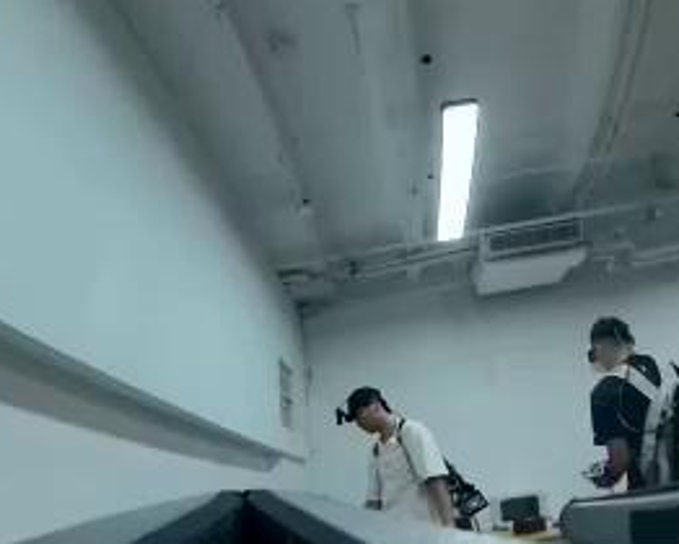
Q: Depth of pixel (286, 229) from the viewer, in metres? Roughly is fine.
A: 3.06 metres
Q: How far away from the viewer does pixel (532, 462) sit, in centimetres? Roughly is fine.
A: 318 centimetres
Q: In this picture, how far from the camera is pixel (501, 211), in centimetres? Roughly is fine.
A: 367 centimetres
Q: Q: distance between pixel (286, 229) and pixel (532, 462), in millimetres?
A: 2894 millimetres
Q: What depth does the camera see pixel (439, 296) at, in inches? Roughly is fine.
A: 159 inches
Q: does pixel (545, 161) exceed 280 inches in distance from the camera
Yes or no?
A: no
